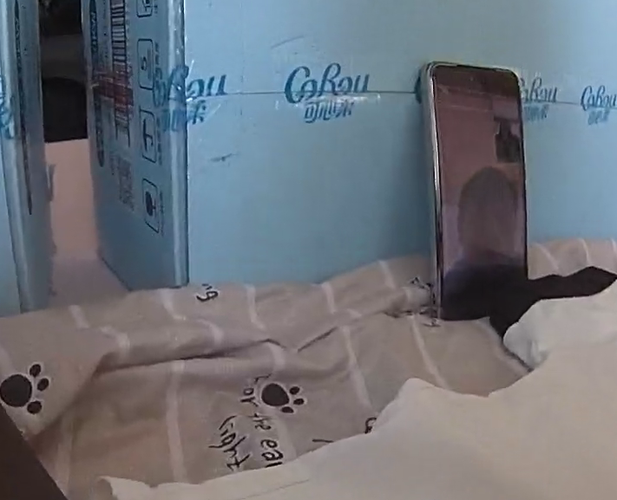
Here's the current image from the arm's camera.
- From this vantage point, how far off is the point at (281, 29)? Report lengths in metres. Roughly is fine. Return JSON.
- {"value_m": 0.32}
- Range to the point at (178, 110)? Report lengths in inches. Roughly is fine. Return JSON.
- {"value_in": 12}
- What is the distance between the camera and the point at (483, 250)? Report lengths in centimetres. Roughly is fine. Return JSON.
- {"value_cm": 40}
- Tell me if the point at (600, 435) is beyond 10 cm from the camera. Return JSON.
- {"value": true}
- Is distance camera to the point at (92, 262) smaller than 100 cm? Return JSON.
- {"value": true}
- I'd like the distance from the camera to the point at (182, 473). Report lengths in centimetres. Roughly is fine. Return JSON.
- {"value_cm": 24}
